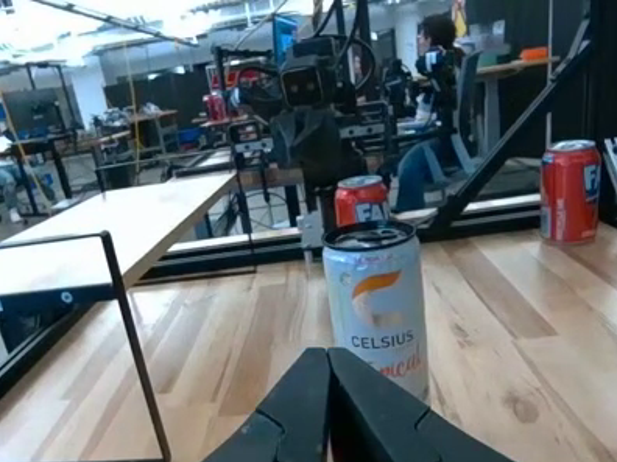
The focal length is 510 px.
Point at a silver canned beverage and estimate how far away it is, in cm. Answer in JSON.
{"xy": [371, 248], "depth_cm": 28.1}
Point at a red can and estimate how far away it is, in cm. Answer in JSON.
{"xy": [572, 161], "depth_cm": 62.2}
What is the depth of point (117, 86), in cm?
393.3
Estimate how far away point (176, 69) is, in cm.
390.3
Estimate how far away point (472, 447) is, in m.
0.063
